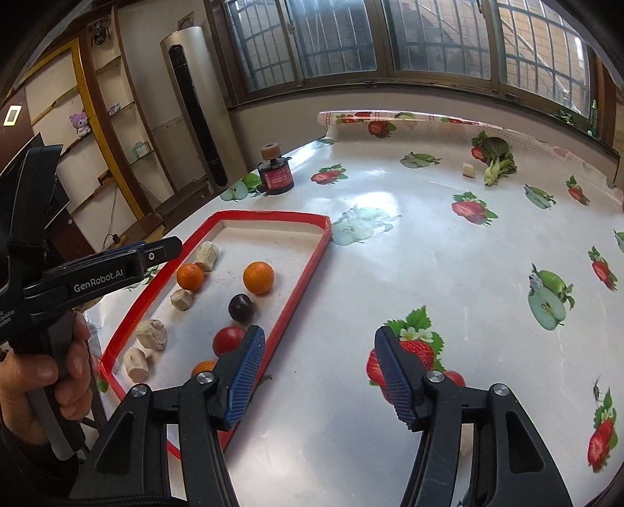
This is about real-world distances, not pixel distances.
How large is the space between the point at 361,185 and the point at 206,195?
1.380 m

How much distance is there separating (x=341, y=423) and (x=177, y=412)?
134 millimetres

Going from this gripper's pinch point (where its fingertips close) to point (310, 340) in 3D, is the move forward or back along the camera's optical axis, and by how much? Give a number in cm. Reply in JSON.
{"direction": "forward", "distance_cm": 8.3}

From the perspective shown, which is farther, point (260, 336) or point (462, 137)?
point (462, 137)

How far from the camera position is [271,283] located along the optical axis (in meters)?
0.252

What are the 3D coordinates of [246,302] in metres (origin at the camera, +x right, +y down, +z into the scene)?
(-0.071, 0.033, 0.229)

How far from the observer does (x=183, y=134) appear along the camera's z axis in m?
1.639

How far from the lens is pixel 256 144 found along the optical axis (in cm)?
186.2

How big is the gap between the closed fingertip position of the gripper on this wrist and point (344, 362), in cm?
7.9

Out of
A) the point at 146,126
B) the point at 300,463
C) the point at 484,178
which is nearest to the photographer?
the point at 300,463

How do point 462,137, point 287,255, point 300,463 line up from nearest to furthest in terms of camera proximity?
point 300,463, point 287,255, point 462,137

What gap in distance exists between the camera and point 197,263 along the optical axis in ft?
0.943

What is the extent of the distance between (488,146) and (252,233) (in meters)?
0.530

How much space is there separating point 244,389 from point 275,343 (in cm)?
11.8

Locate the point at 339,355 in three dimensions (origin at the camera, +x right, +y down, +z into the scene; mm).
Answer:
(19, 75, 197)

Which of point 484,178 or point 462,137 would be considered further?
point 462,137

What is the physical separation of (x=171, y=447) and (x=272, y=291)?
199mm

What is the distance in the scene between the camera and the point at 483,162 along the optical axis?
39.7 centimetres

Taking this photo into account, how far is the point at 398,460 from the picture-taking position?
125 mm

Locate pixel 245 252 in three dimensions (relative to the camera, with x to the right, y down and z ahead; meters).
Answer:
(-0.098, -0.022, 0.315)

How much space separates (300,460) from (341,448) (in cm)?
3.2

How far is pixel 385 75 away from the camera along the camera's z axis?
1.018 meters

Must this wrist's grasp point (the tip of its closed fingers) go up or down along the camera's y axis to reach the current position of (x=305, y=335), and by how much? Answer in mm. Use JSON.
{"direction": "down", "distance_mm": 26}

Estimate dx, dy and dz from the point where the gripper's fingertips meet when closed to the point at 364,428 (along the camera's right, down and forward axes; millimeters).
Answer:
(33, 84, 20)

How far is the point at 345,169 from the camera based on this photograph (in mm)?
447

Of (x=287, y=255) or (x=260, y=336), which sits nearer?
(x=260, y=336)

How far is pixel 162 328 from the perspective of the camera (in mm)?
228
